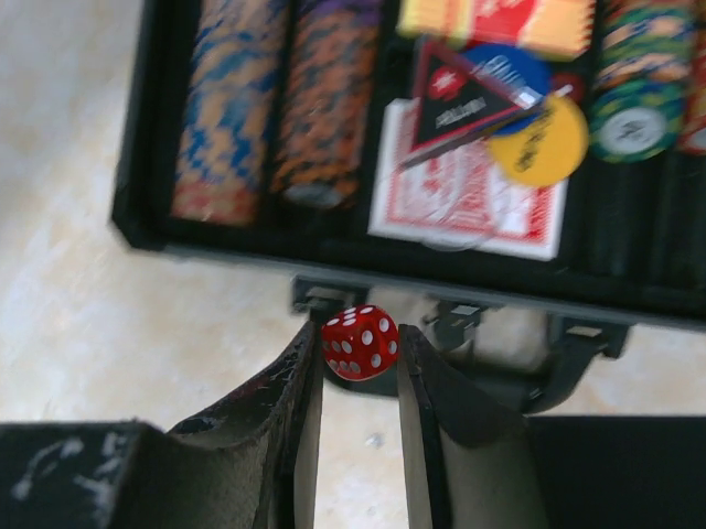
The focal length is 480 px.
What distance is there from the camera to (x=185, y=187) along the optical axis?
0.21 meters

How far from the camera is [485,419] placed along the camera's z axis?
0.244 ft

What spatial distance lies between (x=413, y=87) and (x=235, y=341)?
0.16 metres

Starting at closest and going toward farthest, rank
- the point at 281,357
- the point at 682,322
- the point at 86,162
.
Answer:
the point at 281,357, the point at 682,322, the point at 86,162

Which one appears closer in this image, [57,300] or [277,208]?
[277,208]

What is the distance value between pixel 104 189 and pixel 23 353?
99 mm

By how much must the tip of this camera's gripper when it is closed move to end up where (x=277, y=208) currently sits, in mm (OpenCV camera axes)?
(-40, -48, 84)

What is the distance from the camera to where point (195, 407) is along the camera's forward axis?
0.26 m

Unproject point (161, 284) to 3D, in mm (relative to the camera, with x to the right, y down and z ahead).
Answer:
(-103, 11, 262)

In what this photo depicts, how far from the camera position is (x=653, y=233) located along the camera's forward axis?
9.13 inches

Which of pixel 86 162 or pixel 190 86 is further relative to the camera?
pixel 86 162

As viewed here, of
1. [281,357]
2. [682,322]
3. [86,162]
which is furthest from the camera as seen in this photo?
[86,162]

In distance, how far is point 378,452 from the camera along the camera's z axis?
25.8 centimetres

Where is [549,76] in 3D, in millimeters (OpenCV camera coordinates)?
(98, -93, 230)

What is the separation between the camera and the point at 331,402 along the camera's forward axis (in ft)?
0.85

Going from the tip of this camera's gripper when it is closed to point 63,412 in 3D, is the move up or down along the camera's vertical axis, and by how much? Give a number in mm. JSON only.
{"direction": "down", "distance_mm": 59}

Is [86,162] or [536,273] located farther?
[86,162]

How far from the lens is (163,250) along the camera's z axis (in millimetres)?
212

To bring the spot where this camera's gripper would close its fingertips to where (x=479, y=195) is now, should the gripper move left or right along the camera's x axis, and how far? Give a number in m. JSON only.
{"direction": "right", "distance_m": 0.057}

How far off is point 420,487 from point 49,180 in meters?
0.27

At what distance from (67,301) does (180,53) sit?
14.4 cm

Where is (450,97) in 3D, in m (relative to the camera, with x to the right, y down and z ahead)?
(0.046, -0.078, 0.221)

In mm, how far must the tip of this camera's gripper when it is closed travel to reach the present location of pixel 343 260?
73

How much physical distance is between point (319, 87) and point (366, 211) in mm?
60

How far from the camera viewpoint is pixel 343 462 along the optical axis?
0.26 metres

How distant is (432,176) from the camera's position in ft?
0.75

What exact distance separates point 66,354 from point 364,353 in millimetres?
202
